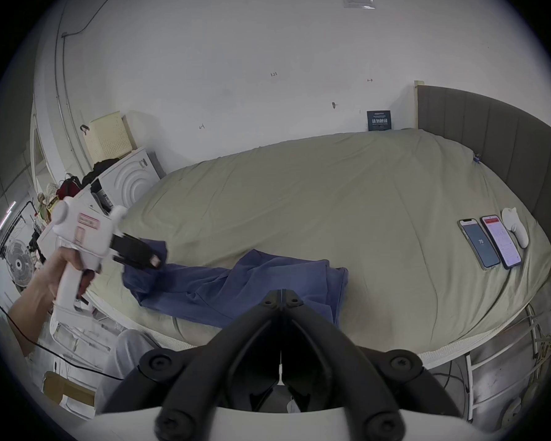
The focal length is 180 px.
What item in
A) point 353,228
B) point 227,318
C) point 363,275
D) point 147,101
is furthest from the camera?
point 147,101

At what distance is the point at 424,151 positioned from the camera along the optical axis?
0.515 metres

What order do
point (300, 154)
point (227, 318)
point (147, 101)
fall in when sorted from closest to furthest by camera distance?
1. point (227, 318)
2. point (300, 154)
3. point (147, 101)

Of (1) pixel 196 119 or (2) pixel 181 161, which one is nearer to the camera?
(1) pixel 196 119

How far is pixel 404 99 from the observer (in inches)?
30.55

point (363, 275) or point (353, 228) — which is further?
point (353, 228)

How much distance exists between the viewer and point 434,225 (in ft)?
0.932

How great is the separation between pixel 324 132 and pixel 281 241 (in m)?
0.998

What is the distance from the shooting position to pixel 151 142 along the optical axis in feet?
4.261

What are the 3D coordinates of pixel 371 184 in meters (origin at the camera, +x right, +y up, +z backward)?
(0.279, 0.103, -0.454)

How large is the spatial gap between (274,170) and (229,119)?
0.744 m

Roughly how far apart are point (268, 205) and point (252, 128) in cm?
89.3

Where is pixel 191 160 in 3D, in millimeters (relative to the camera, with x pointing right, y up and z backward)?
(-737, 523, -1369)

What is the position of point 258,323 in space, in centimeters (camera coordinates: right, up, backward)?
(-0.8, -4.8, -7.2)

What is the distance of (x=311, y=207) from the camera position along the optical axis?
0.448m

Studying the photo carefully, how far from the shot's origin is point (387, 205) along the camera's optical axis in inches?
14.73

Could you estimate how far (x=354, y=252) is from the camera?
31.1 centimetres

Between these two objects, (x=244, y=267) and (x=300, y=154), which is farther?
(x=300, y=154)

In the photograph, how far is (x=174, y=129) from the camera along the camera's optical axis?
3.937ft

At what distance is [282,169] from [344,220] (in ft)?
1.285

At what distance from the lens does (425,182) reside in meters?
0.390

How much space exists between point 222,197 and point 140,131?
1469 millimetres

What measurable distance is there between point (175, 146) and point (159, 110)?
14.28 inches
